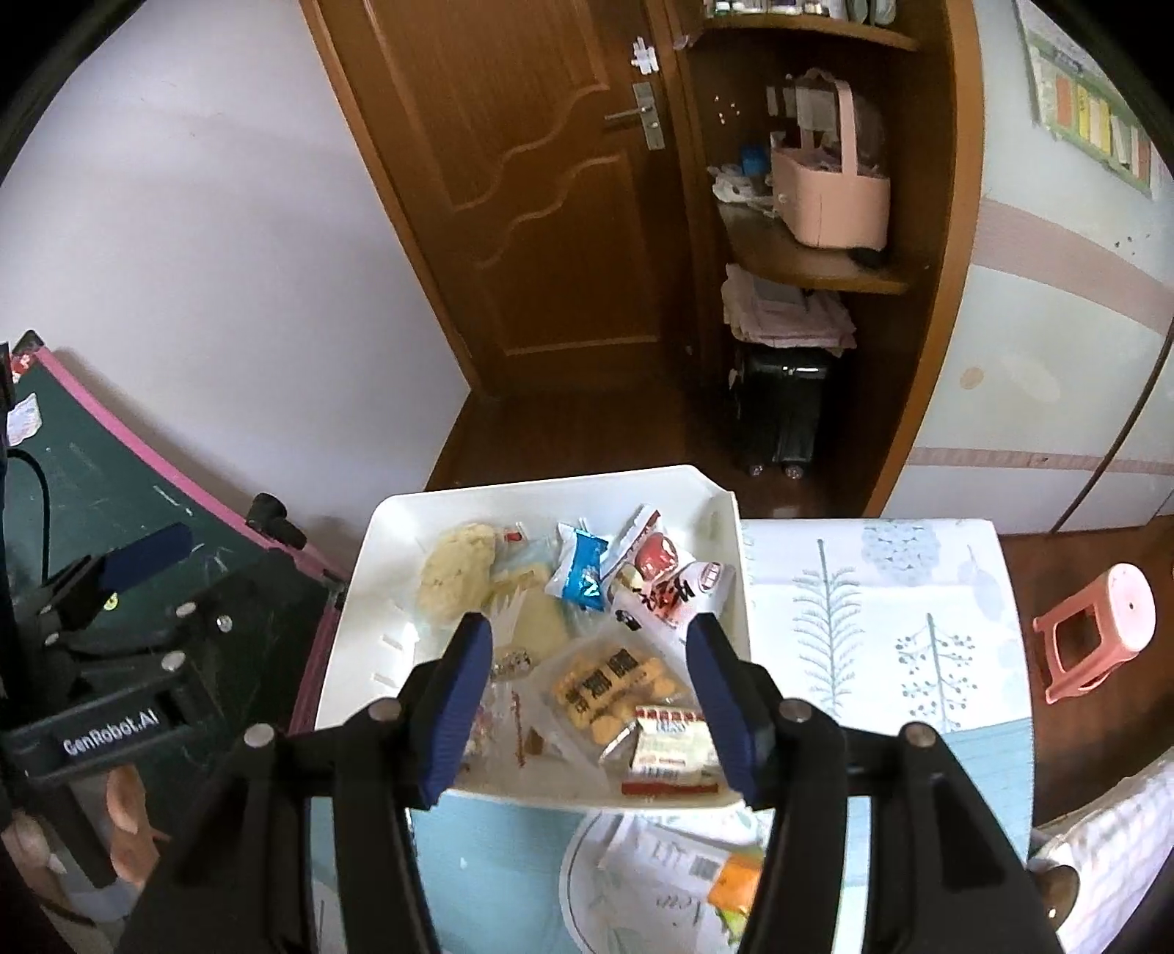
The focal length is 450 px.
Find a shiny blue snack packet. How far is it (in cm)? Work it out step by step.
Pixel: (577, 584)
Edges: (574, 603), (588, 532)
Size in the image = sqrt((588 - 574)**2 + (603 - 532)**2) = 72 px
Physical size ~ 6.2 cm
Depth = focal length * physical size / size in the image = 450 * 6.2 / 72 = 38.8 cm
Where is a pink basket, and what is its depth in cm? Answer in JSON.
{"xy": [829, 210], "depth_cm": 53.4}
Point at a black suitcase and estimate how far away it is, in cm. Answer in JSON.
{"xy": [776, 385], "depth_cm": 94.3}
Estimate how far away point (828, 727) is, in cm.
6.9
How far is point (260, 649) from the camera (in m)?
0.48
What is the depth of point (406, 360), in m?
1.24
